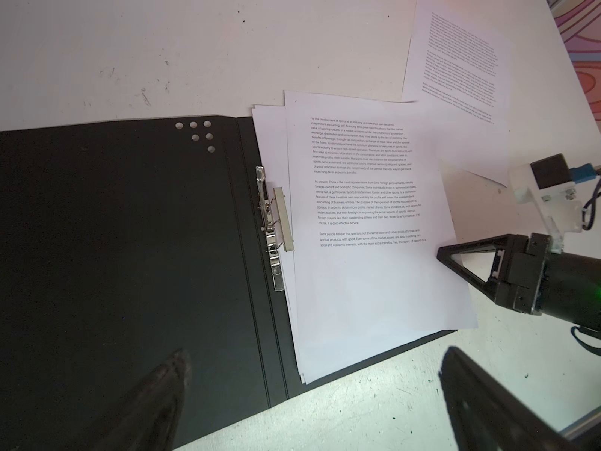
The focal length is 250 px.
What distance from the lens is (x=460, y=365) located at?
79 millimetres

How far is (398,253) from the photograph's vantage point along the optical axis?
328mm

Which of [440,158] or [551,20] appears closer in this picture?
[440,158]

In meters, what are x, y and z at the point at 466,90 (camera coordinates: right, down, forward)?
(0.286, -0.217, 0.415)

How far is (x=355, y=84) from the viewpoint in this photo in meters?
0.37

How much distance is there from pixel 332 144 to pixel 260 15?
7.96 inches

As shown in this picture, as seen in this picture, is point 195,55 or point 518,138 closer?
point 195,55

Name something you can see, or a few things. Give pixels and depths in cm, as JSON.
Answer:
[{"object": "files", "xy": [372, 281], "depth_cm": 31.3}]

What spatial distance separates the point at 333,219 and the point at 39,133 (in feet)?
1.05

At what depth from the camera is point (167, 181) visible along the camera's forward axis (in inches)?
11.12

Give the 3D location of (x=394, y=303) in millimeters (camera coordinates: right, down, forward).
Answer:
(119, 91, 314)

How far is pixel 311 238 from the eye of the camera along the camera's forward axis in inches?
12.06

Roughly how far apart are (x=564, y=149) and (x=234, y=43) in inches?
23.51

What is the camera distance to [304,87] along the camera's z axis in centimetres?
34.7

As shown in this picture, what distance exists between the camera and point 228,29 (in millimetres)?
339

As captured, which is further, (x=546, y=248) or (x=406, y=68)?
(x=406, y=68)

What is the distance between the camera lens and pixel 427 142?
0.37 m

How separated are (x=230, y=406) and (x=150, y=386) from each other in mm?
215
